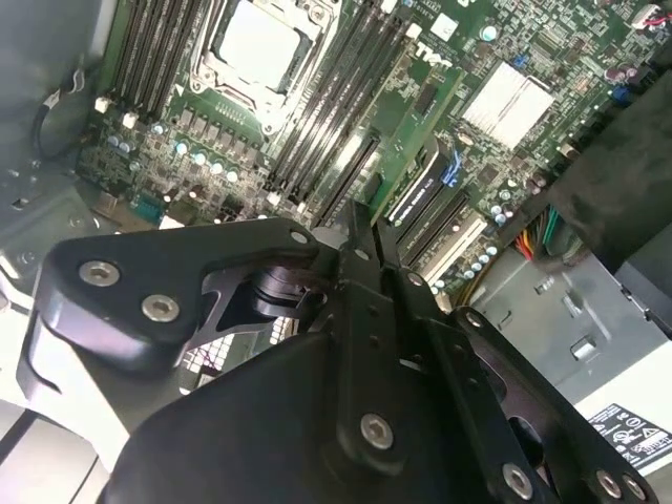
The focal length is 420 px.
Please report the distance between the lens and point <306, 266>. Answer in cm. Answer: 12.3 cm.
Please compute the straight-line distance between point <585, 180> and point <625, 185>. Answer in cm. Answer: 3.2 cm.
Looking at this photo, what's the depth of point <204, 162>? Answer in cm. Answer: 30.9 cm.
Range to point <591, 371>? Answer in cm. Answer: 22.0 cm.
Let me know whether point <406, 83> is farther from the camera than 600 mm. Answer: No.
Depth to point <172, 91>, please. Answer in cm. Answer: 29.1 cm.
